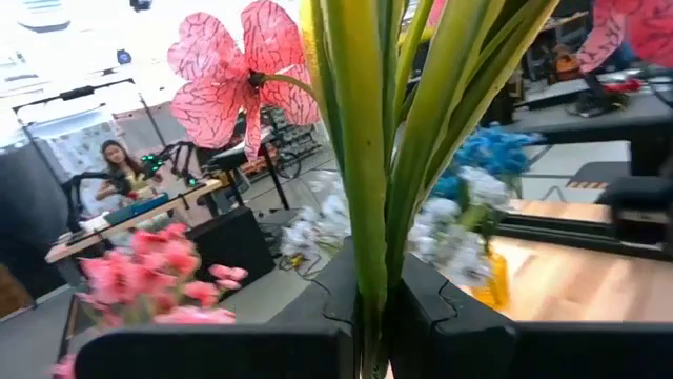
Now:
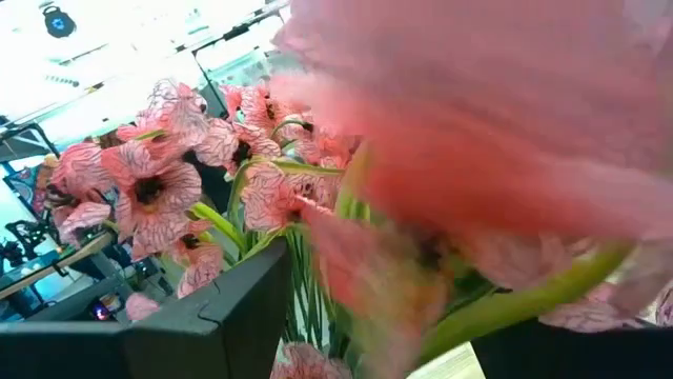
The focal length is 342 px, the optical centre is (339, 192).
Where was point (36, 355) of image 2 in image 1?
on the gripper
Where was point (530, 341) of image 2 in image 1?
on the gripper
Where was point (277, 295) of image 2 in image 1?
on the gripper
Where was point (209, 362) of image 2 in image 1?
on the gripper
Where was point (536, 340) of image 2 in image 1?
on the gripper
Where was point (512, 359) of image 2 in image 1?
on the gripper
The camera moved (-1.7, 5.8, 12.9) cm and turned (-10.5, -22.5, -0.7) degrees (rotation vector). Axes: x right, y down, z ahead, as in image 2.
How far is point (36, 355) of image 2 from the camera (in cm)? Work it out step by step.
In image 1: it moves with the camera, so can't triangulate
Depth ≈ 3.6 cm
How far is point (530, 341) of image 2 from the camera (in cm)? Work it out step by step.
In image 1: it moves with the camera, so can't triangulate
Depth ≈ 6.5 cm
